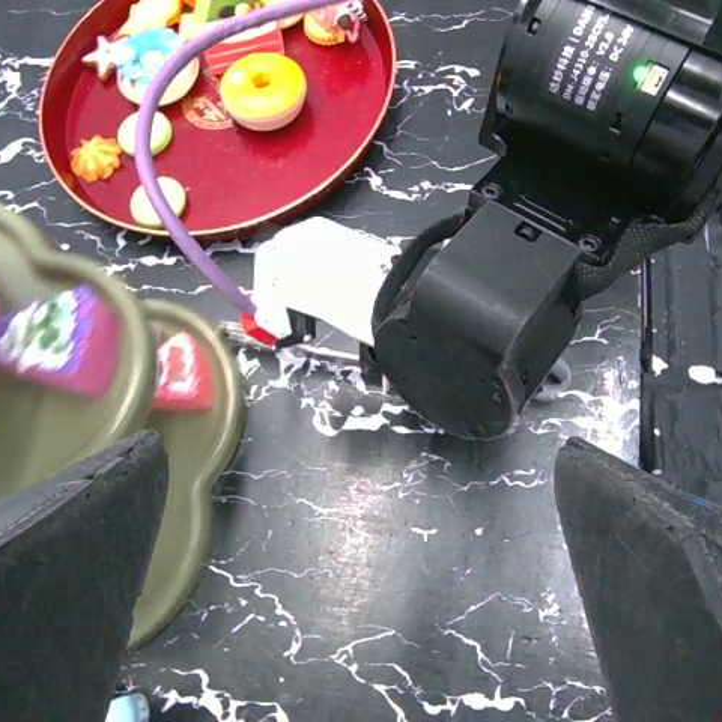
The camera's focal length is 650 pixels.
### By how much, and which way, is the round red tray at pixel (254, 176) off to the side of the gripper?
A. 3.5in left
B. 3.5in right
A.

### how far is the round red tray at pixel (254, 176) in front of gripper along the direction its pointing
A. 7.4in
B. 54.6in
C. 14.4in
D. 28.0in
C.

